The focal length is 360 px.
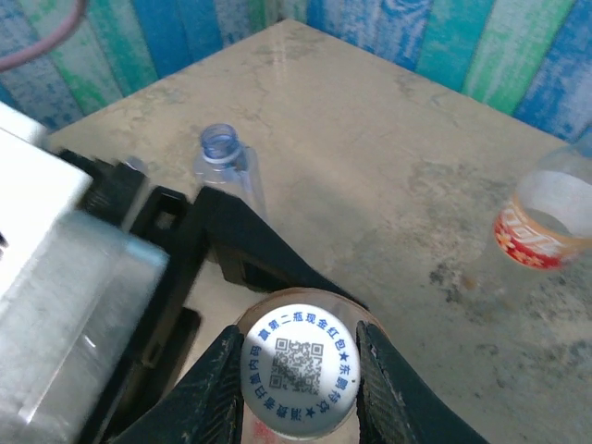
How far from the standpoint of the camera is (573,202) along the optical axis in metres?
0.231

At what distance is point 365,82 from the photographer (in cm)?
63.3

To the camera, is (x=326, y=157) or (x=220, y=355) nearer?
(x=220, y=355)

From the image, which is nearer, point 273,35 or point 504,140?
point 504,140

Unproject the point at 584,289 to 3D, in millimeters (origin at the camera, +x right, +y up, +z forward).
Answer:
(310, -74, 386)

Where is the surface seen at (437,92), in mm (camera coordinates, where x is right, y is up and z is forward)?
(237, 213, 606)

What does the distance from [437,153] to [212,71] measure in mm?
434

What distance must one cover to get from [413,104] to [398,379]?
23.45 inches

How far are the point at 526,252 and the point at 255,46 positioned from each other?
25.29 inches

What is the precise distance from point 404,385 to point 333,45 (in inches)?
29.64

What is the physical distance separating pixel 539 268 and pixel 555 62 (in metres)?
0.378

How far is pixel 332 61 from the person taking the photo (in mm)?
679

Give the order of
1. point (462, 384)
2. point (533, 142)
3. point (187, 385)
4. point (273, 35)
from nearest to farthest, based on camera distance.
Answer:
point (187, 385) → point (462, 384) → point (533, 142) → point (273, 35)

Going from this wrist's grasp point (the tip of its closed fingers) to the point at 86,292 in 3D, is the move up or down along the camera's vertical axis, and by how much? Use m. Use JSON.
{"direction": "up", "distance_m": 0.019}

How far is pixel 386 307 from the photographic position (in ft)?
1.262

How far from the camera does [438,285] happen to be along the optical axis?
0.397 m

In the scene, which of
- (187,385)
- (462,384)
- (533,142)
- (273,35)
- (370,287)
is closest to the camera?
(187,385)

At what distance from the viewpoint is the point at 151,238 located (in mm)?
137

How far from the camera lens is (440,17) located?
57.6cm

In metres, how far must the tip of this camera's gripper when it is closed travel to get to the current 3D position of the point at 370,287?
0.318

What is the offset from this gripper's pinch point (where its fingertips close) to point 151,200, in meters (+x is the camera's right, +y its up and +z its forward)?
(-0.059, 0.040, 0.049)

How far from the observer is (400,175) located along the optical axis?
0.497 meters

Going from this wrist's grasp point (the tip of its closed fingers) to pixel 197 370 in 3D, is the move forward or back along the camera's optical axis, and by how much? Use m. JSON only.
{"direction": "back", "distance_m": 0.029}

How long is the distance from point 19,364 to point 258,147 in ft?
1.650

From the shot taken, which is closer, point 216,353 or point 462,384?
point 216,353

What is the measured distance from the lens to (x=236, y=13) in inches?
30.54

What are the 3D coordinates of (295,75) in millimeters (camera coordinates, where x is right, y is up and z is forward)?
(-1, 263, 657)
